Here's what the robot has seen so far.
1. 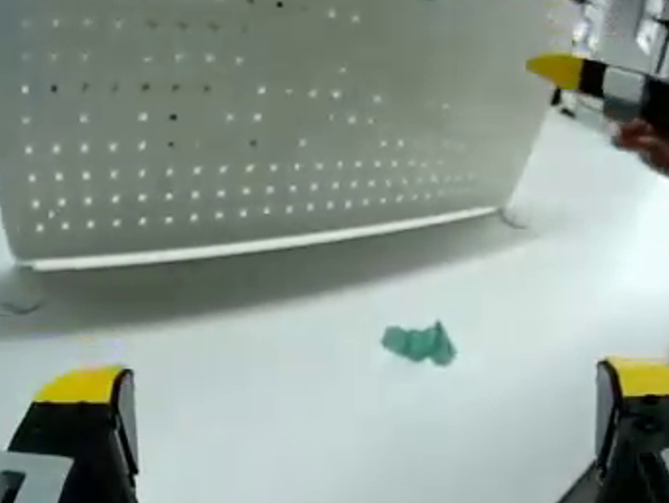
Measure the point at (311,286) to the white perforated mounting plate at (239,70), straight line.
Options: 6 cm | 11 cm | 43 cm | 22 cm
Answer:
22 cm
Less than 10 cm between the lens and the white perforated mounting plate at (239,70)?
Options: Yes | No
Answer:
No
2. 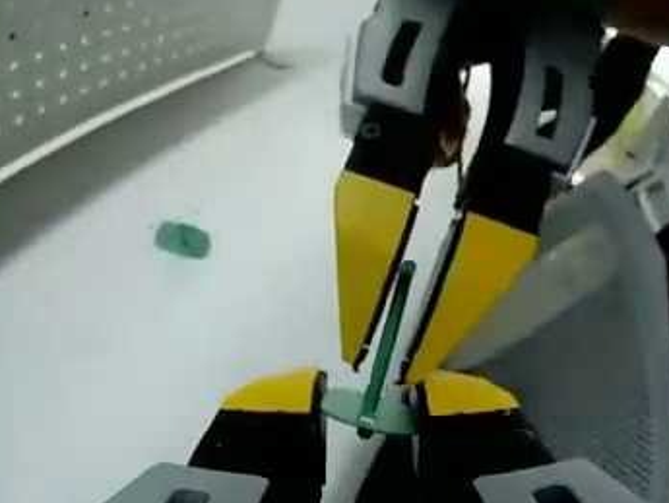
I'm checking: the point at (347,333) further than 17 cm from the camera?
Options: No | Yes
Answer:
No
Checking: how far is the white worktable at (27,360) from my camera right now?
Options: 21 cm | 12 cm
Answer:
21 cm
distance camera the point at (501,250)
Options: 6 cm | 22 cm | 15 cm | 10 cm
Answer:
10 cm
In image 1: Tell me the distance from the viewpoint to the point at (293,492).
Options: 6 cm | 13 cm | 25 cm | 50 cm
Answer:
25 cm
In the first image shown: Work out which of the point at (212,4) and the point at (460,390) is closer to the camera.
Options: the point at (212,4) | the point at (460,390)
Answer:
the point at (212,4)
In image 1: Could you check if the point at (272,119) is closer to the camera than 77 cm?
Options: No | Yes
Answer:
Yes
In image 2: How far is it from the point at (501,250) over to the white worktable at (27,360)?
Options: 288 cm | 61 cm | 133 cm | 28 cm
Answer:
28 cm
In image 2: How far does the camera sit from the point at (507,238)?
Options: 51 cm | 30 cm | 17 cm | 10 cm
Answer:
10 cm
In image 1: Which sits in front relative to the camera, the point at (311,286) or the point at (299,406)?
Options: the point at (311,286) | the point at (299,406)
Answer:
the point at (299,406)
